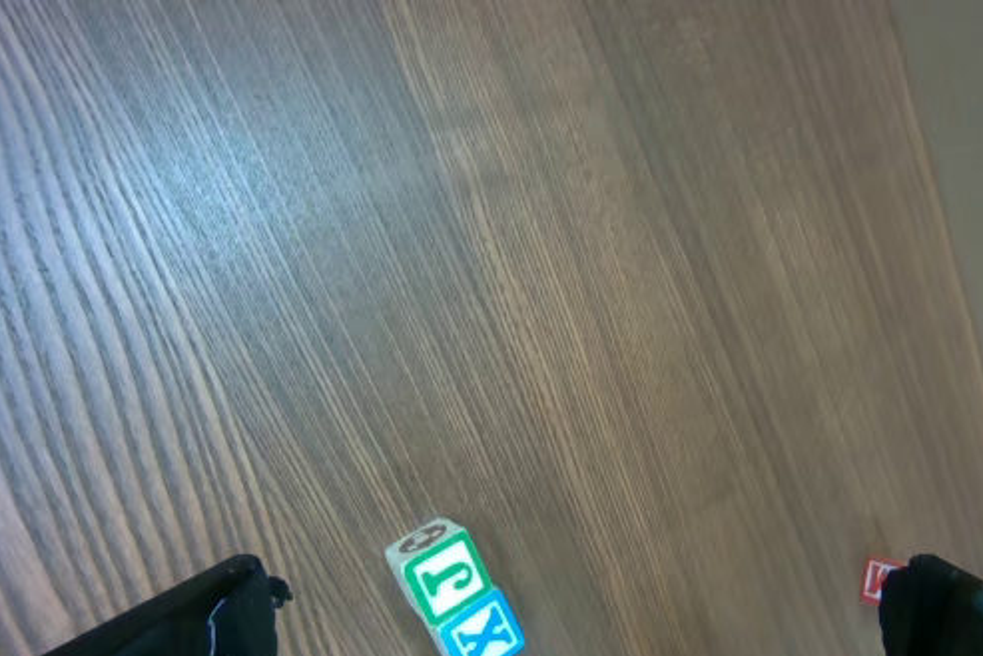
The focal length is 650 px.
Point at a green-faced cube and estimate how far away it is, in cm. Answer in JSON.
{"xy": [435, 561], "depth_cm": 25.8}
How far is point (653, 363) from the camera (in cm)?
35.3
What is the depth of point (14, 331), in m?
0.22
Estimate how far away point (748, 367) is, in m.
0.39
